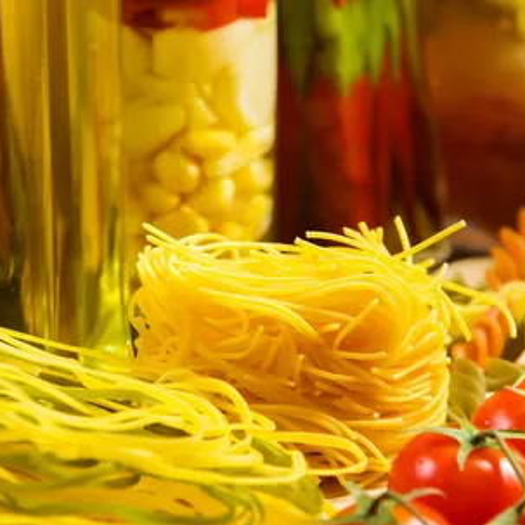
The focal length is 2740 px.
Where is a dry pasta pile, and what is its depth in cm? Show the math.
Pixel: (307, 333)
Endpoints: (141, 285), (446, 378)
Size in the image = sqrt((446 - 141)**2 + (378 - 285)**2) = 319 px
True size ~ 7.0 cm
Distance from the camera = focal length * true size / size in the image = 2740 * 7.0 / 319 = 60.1 cm
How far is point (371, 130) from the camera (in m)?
0.727
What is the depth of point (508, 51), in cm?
75.7
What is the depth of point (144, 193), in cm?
66.5
